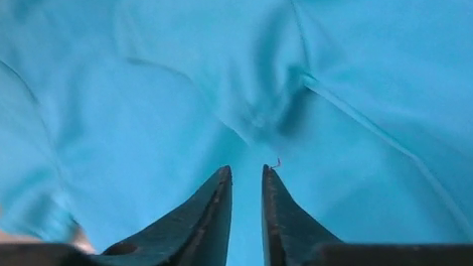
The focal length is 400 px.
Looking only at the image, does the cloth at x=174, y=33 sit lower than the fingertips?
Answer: No.
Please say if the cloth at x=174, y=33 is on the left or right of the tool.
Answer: Going by the photo, left.
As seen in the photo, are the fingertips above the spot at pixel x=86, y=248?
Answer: Yes.
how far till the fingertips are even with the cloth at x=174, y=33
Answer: The cloth at x=174, y=33 is 0.131 m ahead.
